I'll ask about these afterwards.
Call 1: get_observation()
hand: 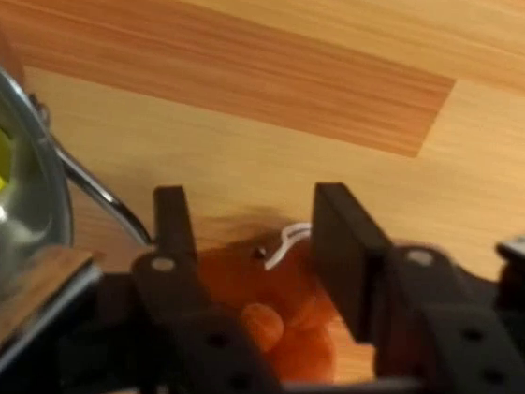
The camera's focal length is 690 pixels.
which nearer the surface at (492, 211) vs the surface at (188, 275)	The surface at (188, 275).
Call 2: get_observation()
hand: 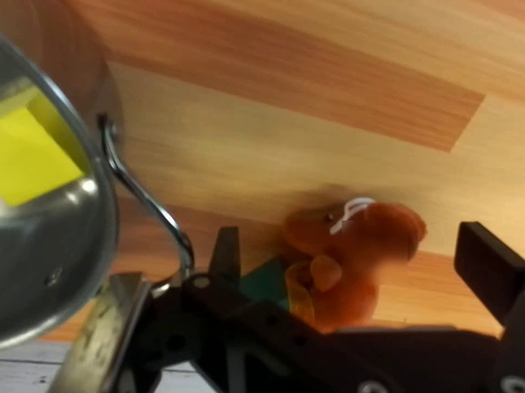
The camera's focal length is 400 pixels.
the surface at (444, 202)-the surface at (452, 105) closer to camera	The surface at (452, 105).
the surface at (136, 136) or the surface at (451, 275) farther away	The surface at (451, 275).
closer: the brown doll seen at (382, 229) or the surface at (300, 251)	The brown doll seen at (382, 229).
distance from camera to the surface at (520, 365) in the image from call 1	98 mm.
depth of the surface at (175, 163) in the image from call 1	225 mm.
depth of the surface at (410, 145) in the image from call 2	178 mm.
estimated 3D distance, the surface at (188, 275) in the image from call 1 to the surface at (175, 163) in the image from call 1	104 mm.
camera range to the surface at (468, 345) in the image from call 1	103 mm.
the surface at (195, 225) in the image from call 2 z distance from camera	195 mm.
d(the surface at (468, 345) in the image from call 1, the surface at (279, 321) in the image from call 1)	124 mm.
